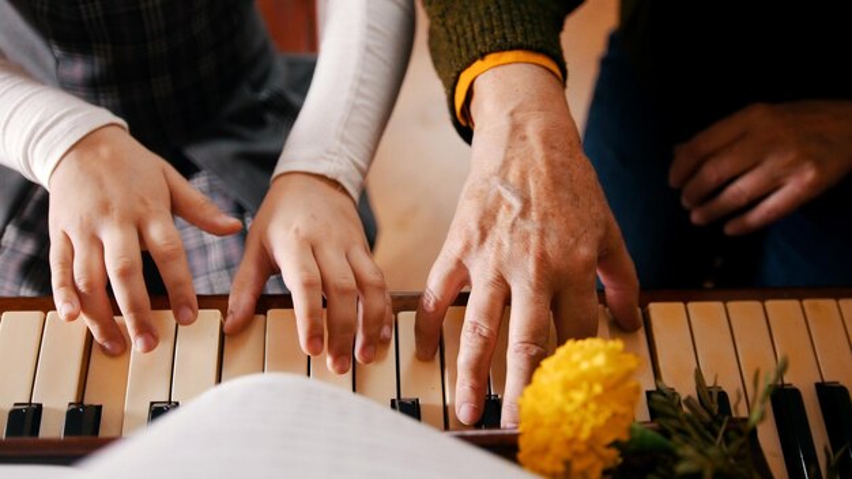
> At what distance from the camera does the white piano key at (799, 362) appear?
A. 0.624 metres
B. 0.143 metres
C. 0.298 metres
A.
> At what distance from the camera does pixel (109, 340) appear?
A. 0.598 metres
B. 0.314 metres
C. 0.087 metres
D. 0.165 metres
A.
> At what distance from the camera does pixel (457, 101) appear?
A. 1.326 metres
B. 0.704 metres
B.
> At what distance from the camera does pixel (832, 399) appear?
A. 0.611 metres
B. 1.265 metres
A.
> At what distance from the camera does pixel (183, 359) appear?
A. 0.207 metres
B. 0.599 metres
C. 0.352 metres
B.
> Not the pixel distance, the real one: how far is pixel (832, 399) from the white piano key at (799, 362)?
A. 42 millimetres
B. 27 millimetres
B.
